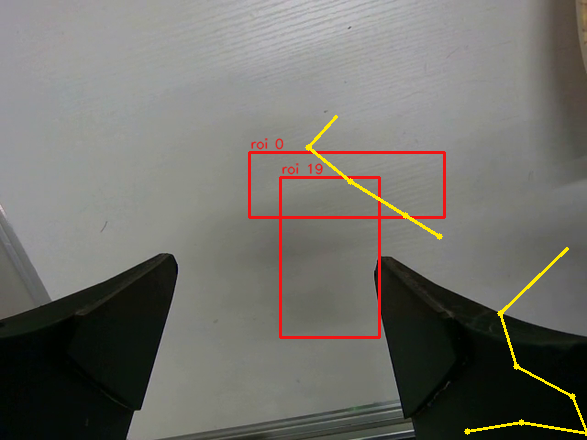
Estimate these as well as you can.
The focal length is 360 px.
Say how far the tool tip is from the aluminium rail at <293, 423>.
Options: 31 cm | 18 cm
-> 31 cm
